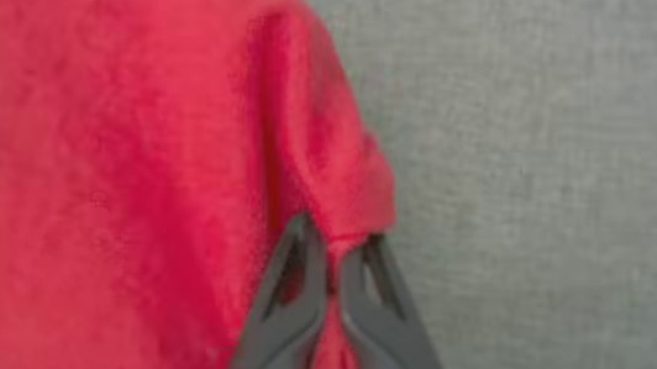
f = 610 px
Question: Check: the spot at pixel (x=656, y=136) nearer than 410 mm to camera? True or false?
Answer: true

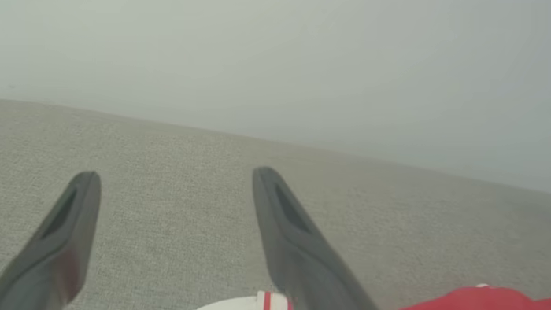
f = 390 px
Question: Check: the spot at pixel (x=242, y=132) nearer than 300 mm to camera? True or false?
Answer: false

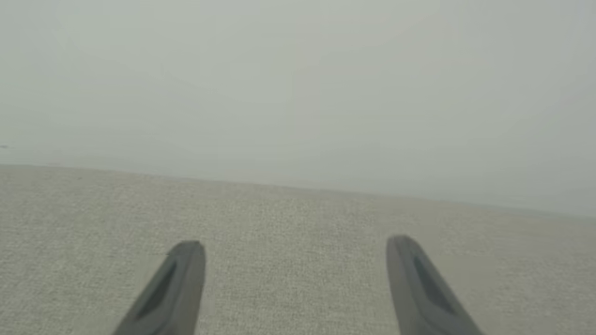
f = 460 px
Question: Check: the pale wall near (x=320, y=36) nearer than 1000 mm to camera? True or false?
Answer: true

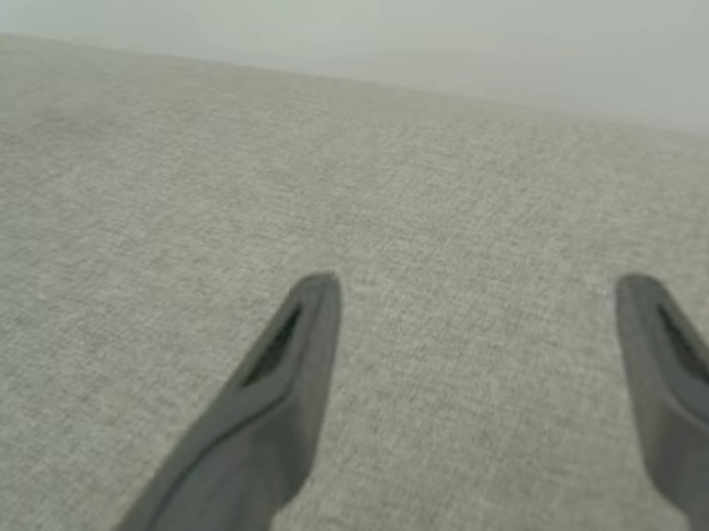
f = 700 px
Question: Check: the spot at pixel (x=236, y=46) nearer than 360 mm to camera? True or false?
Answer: false

